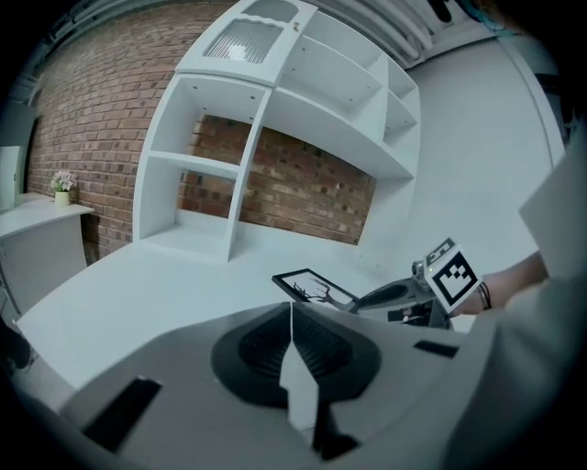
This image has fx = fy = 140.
The distance from the camera to pixel (376,271) is 26 in.
In this image, the depth of pixel (281,253) is roughly 22 in.
Pixel (339,219) sits 32 in from the camera.
Weighing pixel (304,334) against pixel (334,116) for camera distance, the nearer is pixel (304,334).
